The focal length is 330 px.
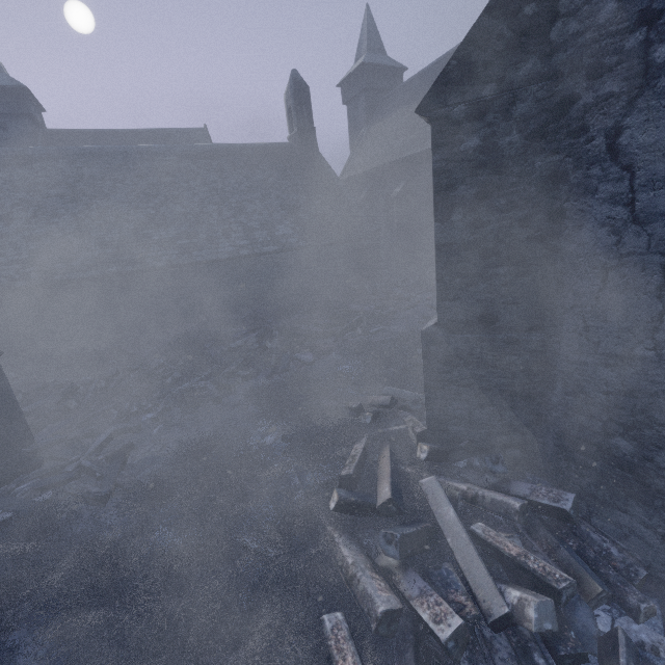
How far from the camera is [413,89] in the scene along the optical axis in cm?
2347

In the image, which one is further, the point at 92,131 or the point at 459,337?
the point at 92,131

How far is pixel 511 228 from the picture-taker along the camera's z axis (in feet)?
11.7

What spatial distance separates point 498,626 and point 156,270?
1557 centimetres

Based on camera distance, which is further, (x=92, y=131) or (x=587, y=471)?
(x=92, y=131)

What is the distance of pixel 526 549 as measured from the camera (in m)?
3.64

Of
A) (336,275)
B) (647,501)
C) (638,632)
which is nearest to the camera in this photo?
(638,632)

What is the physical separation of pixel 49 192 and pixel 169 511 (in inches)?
694

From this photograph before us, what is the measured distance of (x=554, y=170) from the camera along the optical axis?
3252 millimetres

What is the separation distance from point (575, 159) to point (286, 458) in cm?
532

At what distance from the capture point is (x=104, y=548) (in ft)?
13.7

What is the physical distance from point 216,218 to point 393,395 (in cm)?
1420

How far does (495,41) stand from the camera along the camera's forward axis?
3.12 metres

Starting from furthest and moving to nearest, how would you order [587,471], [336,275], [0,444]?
1. [336,275]
2. [0,444]
3. [587,471]

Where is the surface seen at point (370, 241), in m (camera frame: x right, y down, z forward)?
(2.11, -5.06, 18.52)

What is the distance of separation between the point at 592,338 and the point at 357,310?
975 centimetres

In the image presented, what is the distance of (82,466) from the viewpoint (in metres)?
6.00

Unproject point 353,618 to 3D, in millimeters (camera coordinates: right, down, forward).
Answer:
(195, 2623, 3047)

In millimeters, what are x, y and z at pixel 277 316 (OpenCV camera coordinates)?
(-2182, -644, 13297)

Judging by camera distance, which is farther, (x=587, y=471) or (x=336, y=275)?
(x=336, y=275)

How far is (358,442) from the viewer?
17.7 ft

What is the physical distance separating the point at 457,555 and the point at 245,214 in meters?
17.3

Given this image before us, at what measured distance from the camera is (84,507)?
5.14m
